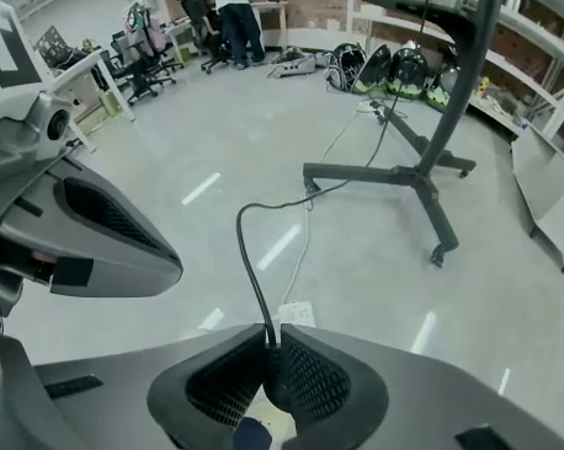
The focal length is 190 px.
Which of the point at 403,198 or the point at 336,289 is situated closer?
the point at 336,289

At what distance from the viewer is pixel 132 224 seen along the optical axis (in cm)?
9.6

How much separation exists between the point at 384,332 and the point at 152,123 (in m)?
1.922

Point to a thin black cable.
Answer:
[241, 246]

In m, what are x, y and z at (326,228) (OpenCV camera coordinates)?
(0.148, 0.010, 0.607)

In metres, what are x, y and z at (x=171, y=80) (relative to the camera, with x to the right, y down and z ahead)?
(-1.358, -1.830, 1.814)

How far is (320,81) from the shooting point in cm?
134.9

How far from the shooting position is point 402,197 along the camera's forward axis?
656mm

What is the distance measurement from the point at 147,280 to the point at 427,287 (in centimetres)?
67.3

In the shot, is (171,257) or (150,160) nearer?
(171,257)

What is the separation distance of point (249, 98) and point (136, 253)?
1490 mm

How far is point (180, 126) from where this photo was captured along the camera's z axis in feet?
3.657

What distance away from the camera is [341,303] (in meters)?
0.479

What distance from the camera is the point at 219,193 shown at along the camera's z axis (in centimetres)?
72.8

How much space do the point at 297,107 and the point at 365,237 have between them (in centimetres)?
94.8

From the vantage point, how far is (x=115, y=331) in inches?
18.02

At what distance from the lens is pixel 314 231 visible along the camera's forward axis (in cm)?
60.3
